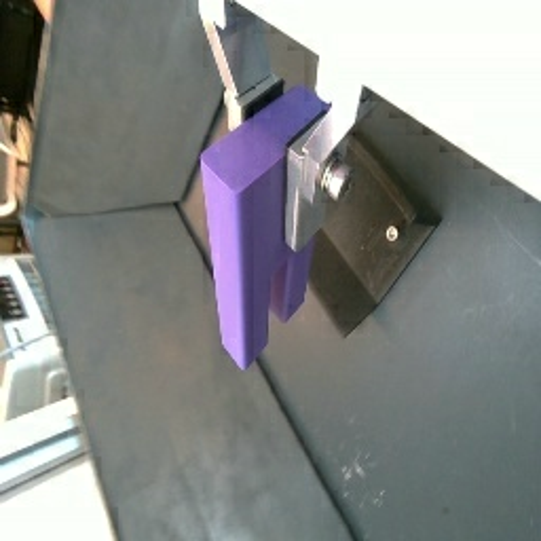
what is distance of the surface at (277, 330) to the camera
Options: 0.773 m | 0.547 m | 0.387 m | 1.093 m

0.387 m

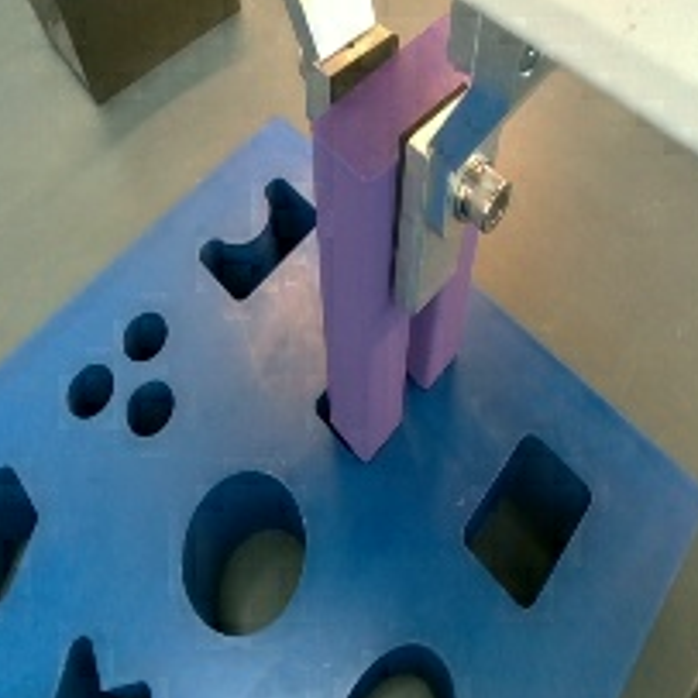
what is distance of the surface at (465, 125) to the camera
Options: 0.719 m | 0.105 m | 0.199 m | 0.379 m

0.105 m

